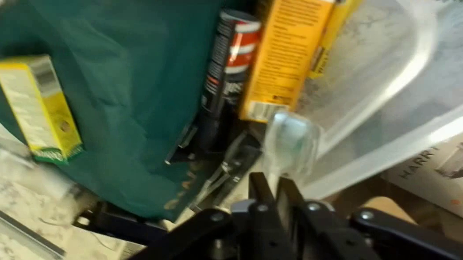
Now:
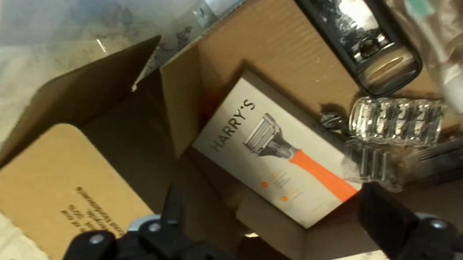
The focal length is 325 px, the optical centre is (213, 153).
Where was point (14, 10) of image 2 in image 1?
hidden
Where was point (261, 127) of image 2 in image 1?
[455, 155]
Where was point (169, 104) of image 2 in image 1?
hidden
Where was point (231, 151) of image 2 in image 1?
[420, 177]
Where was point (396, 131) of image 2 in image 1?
out of view
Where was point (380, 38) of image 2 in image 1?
out of view
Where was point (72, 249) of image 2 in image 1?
on the gripper
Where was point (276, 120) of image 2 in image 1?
out of view
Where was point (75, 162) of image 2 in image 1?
hidden
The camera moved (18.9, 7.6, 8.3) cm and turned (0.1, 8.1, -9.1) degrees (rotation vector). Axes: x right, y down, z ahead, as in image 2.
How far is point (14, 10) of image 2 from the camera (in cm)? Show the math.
In image 1: hidden, so can't triangulate
Depth ~ 42.0 cm
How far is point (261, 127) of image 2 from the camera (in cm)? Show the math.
In image 1: (455, 155)
Lens distortion: small
With the camera's turn undone = (455, 155) rotated by (-0.1, -8.1, 9.1) degrees = (387, 187)
Shift in x = 387 - 261 = 126 px
Pixels from centre = 387 - 213 = 174 px
Depth = (focal length * move right - pixels from centre * move ahead) / shift = (325 * 18.9 - 174 * 8.3) / 126 = (6142.5 - 1444.2) / 126 = 4698.3 / 126 = 37.3 cm
